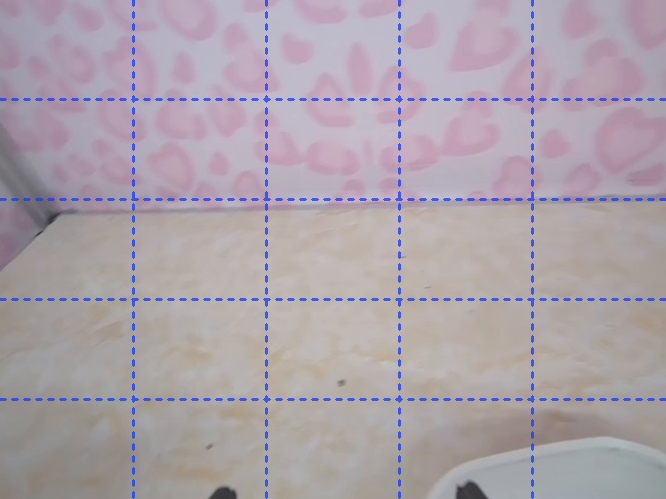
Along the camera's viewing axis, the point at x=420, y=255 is 45.5 cm out.
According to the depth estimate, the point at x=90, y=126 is 64.7 cm from the camera.
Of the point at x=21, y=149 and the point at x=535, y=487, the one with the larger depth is the point at x=21, y=149.
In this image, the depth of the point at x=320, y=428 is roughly 32.2 cm.
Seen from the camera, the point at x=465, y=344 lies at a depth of 35.8 cm.
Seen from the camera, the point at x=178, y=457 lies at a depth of 32.6 cm.
